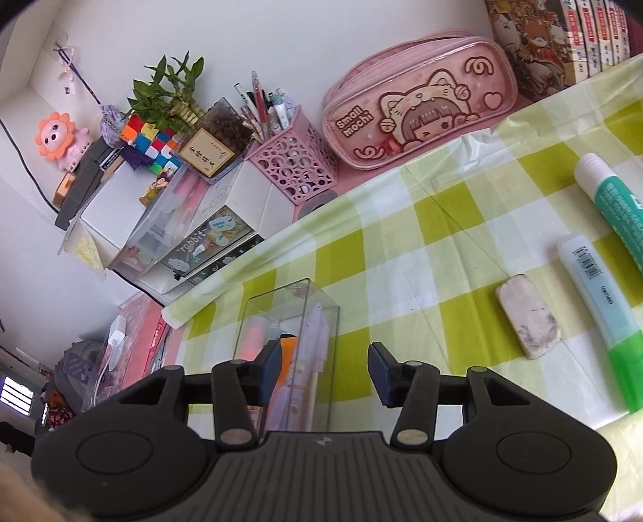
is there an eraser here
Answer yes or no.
Yes.
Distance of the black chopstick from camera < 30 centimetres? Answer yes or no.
Not in this picture.
